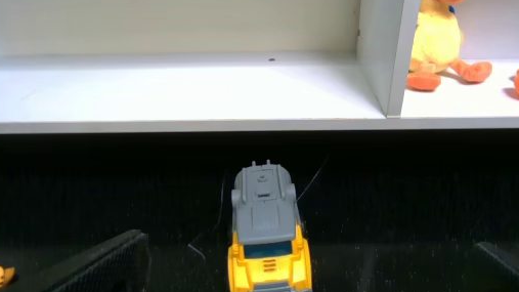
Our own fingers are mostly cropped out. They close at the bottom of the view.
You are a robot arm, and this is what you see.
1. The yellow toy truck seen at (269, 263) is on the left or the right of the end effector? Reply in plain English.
From the hand's current position, the yellow toy truck seen at (269, 263) is to the left.
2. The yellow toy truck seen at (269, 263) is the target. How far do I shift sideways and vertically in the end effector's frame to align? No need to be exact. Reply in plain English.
To line the gripper up with the yellow toy truck seen at (269, 263) in its own frame, it should move 2 cm left and 8 cm down.
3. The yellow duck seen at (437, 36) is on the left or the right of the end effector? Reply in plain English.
From the hand's current position, the yellow duck seen at (437, 36) is to the right.
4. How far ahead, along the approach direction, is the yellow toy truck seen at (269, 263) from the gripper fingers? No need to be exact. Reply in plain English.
Depth-wise, along the approach, the yellow toy truck seen at (269, 263) lies in front of the fingers by 9 cm.
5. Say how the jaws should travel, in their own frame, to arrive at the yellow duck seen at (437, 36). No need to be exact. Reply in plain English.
The hand-frame displacement from the fingertips to the yellow duck seen at (437, 36) is 13 cm right, 3 cm up and 30 cm forward.
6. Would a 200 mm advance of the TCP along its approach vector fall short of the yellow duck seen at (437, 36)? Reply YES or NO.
YES
